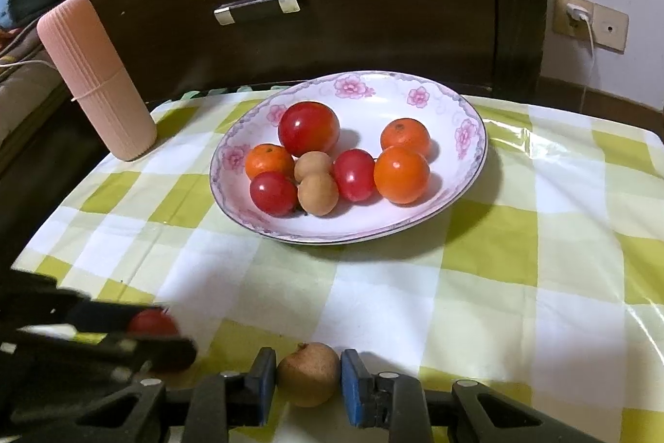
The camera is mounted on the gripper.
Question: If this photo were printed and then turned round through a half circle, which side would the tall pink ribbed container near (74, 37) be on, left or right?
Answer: right

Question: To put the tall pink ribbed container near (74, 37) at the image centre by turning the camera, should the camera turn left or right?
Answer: left

